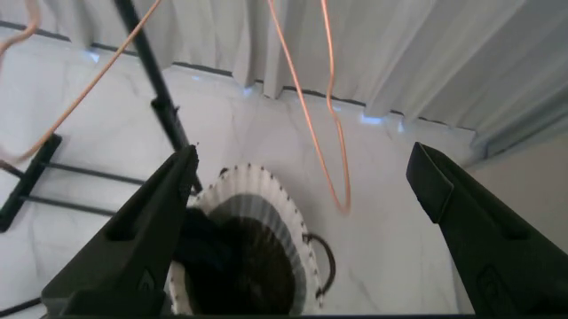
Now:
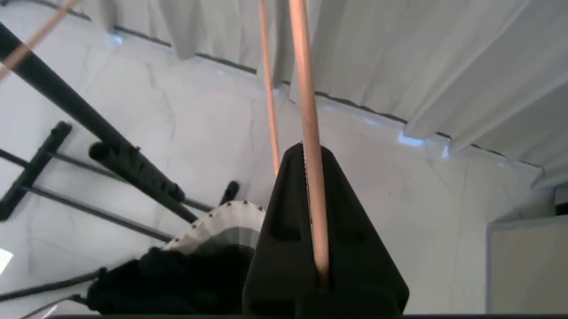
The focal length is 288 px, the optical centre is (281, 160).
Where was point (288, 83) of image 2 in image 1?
[261, 81]
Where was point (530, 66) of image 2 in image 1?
[450, 45]
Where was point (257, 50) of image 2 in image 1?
[231, 54]
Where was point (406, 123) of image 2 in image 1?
[365, 105]
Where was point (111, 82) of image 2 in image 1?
[95, 95]
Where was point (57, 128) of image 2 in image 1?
[48, 141]
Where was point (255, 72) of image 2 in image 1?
[230, 74]
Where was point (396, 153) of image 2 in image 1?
[360, 131]
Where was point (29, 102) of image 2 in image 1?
[13, 119]
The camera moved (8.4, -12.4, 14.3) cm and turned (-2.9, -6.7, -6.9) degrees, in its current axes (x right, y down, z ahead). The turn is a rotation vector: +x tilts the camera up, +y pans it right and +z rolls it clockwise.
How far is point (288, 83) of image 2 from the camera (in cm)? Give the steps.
In image 1: (261, 81)
Lens distortion: small
With the camera's turn undone = (261, 81) rotated by (2.9, 6.7, 6.9) degrees = (305, 65)
Shift in y = 65 - 83 = -18 px
Pixels from centre = 65 - 160 = -95 px
Depth = (focal length * move down - pixels from centre * move ahead) / shift = (288 * (-12.4) - (-95) * 14.3) / (-18) = (-3571.2 - (-1358.5)) / (-18) = -2212.7 / (-18) = 122.9 cm
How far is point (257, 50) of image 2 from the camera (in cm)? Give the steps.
In image 1: (231, 54)
Lens distortion: small
With the camera's turn undone = (231, 54) rotated by (2.9, 6.7, 6.9) degrees = (278, 35)
Shift in x = 278 - 257 = 21 px
Pixels from centre = 278 - 281 = -3 px
Depth = (focal length * move right - pixels from centre * move ahead) / shift = (288 * 8.4 - (-3) * 14.3) / 21 = (2419.2 - (-42.9)) / 21 = 2462.1 / 21 = 117.2 cm
